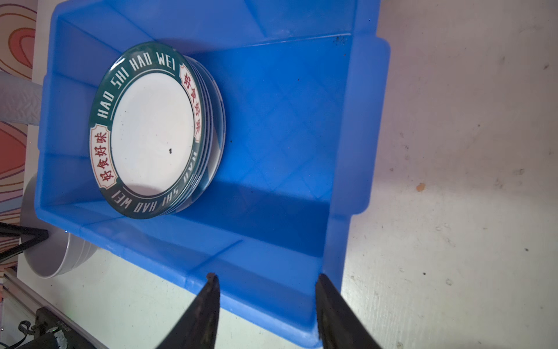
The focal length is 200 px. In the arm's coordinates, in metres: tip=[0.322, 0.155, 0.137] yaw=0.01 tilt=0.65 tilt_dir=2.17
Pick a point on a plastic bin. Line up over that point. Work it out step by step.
Plastic bin: at (295, 58)
Where the gripper would land: (311, 231)
Offset right in the picture ≈ -0.012 m
Offset up in the picture ≈ 0.176 m
Picture right, in the arm's axes = (cos(yaw), sin(yaw)) = (cos(0.01), sin(0.01)) = (1.000, 0.010)
Picture up, in the arm's axes = (-sin(yaw), cos(yaw)) = (-0.010, 1.000)
Move = offset right × picture right + offset up × picture up = -0.012 × (1.000, 0.010) + 0.176 × (-0.010, 1.000) = (-0.014, 0.176) m
Target = tip + move = (0.322, 0.155) + (-0.014, 0.176) = (0.308, 0.331) m
Distance to move = √((-0.014)² + 0.176²) = 0.177 m
Lined up before the move (within 0.02 m)? 0.177 ≥ 0.02, so no
